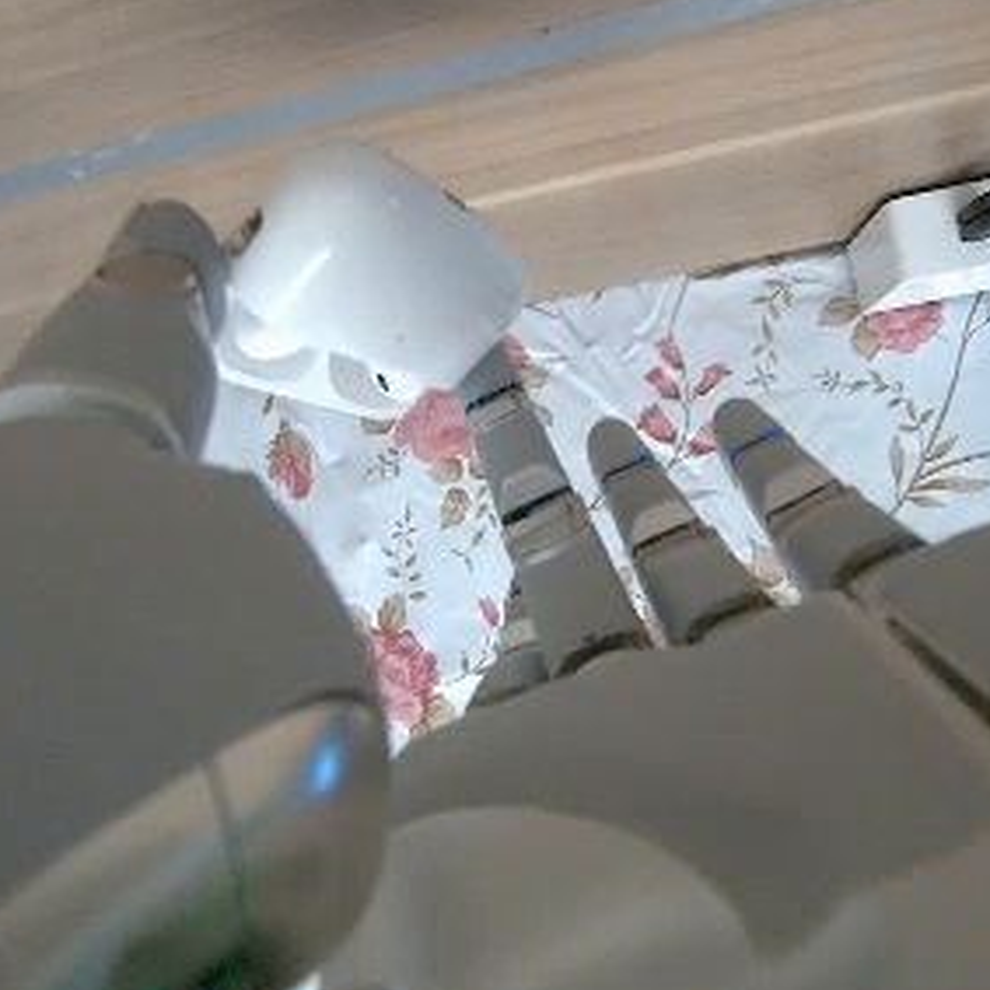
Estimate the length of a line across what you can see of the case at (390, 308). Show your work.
Real size ≈ 4.5 cm
Edges: (252, 239), (484, 355)
Size in the image = sqrt((484 - 252)^2 + (355 - 239)^2) = 259 px
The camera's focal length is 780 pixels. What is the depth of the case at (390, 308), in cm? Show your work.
Depth = focal length * real size / size in the image = 780 * 4.5 / 259 = 13.6 cm
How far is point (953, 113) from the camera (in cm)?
33.5
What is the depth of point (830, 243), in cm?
48.6
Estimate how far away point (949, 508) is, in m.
0.461
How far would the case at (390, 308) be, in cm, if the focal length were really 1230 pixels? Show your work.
Depth = focal length * real size / size in the image = 1230 * 4.5 / 259 = 21.4 cm
